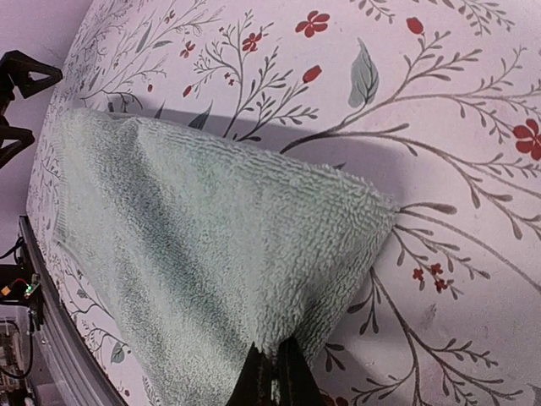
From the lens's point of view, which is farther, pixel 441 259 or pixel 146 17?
pixel 146 17

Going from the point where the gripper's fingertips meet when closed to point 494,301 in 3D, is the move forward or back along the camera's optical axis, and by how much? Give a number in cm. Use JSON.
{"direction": "back", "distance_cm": 2.5}

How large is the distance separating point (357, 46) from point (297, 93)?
0.03 m

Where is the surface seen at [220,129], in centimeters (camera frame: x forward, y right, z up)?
(13.9, -2.6, 3.5)

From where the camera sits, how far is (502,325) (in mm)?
65

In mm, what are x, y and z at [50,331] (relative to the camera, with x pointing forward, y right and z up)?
(291, -310, -183)

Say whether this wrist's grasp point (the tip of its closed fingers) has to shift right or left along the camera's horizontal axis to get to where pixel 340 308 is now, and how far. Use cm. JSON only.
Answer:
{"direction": "right", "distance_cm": 2.2}

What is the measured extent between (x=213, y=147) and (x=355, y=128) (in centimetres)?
5.9

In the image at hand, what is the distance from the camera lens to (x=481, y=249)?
7.3cm

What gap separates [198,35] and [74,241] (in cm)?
20.3

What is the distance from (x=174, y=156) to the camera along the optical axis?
0.14 m

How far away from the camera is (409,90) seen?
9.1cm

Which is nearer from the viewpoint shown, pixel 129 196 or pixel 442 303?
pixel 442 303

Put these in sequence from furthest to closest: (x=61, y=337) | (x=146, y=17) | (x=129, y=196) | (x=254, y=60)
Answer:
(x=61, y=337) > (x=146, y=17) > (x=129, y=196) > (x=254, y=60)

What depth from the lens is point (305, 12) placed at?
0.12m

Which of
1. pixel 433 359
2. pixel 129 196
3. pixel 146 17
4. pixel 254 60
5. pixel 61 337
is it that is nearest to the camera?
pixel 433 359

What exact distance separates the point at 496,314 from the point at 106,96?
319 mm

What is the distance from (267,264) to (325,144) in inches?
1.95

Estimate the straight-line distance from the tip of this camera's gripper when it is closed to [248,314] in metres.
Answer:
0.02

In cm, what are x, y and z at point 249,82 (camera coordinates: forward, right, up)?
(13.3, -1.1, 5.8)

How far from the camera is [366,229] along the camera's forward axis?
0.09 m

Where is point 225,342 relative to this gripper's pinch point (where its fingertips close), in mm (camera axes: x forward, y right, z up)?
(17, -21, -7)

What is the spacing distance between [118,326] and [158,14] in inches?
10.06

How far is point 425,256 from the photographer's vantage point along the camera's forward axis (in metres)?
0.08

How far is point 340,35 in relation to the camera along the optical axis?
0.11 meters

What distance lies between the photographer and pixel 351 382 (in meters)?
0.09
